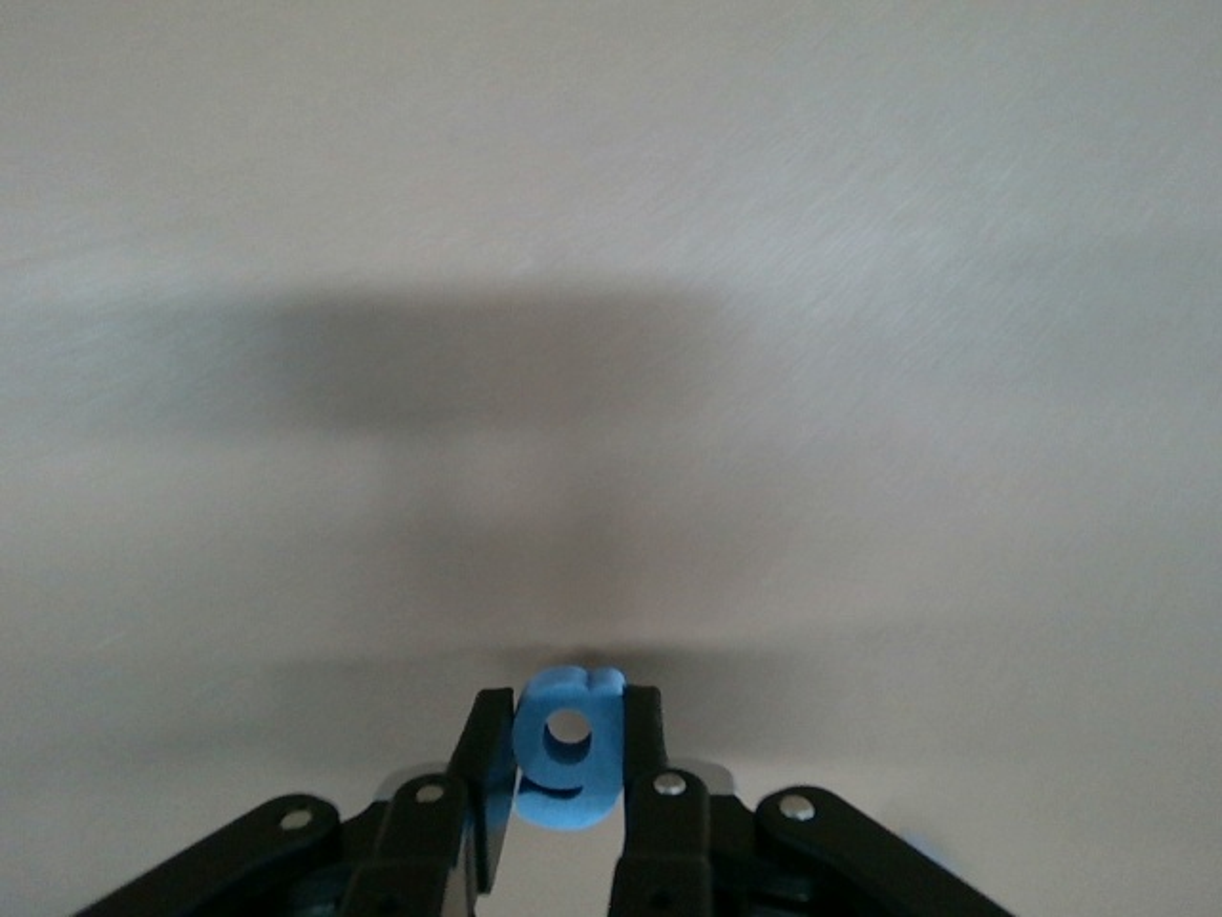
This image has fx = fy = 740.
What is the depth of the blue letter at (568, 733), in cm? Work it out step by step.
True span: about 3.3 cm
Opposite edges: (568, 667), (568, 830)
Span in the image = 830 - 667 = 163 px
Depth = focal length * true span / span in the image = 740 * 3.3 / 163 = 15.0 cm
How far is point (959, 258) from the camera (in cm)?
15.1
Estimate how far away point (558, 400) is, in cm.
15.9
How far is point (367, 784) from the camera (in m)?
0.18
